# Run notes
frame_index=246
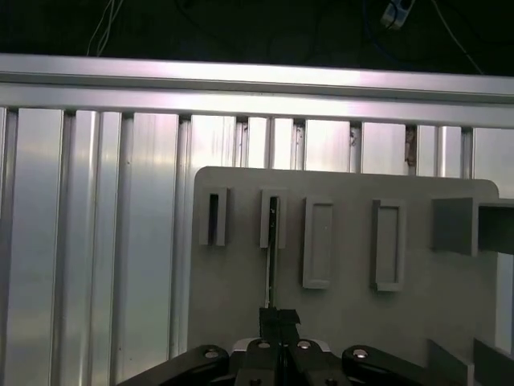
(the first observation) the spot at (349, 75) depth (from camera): 22.3 centimetres
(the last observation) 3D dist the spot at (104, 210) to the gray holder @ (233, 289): 10.4 centimetres
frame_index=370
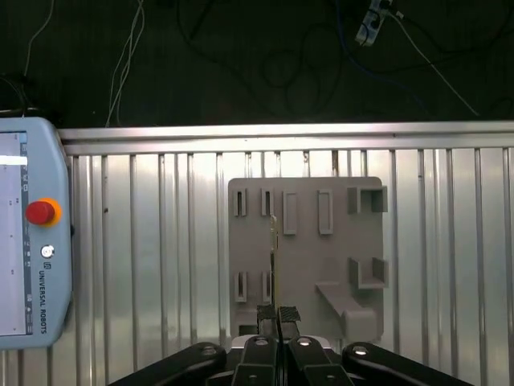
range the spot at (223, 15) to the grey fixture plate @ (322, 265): 120.2 centimetres
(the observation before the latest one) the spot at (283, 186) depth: 21.3 centimetres
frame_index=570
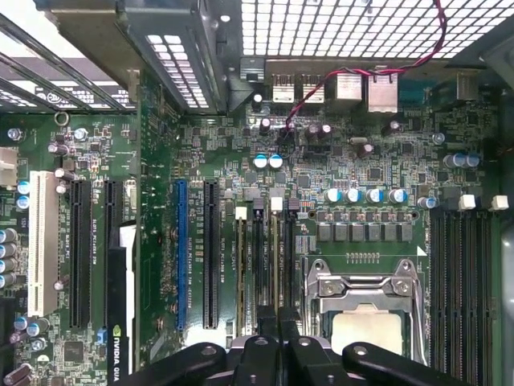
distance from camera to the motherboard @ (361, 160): 20.4 centimetres
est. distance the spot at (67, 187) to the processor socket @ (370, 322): 20.3 centimetres
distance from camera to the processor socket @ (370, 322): 19.4 centimetres
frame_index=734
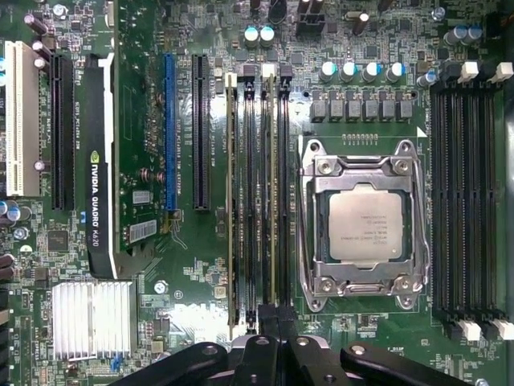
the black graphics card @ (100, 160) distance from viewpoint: 12.1 centimetres
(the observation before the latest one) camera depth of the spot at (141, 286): 13.2 centimetres
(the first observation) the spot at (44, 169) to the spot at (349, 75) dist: 22.3 centimetres
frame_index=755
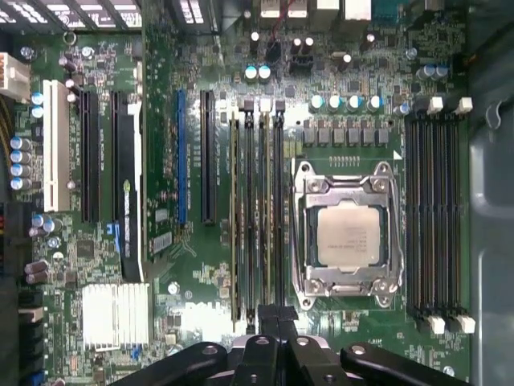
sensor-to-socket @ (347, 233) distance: 21.8 centimetres
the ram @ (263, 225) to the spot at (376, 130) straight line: 10.4 centimetres
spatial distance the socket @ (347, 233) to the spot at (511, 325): 11.4 centimetres
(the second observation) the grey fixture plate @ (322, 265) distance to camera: 42.8 centimetres
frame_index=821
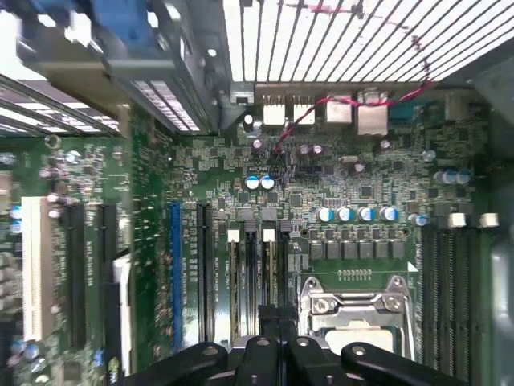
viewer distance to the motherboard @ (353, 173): 20.3 centimetres
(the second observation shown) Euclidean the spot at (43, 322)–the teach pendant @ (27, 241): 10.4 centimetres
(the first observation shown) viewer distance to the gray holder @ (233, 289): 21.1 centimetres
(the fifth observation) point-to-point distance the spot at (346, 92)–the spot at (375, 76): 2.4 centimetres
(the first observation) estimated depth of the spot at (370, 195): 21.3 centimetres
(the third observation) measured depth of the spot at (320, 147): 20.1 centimetres
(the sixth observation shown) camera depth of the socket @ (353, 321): 20.1 centimetres
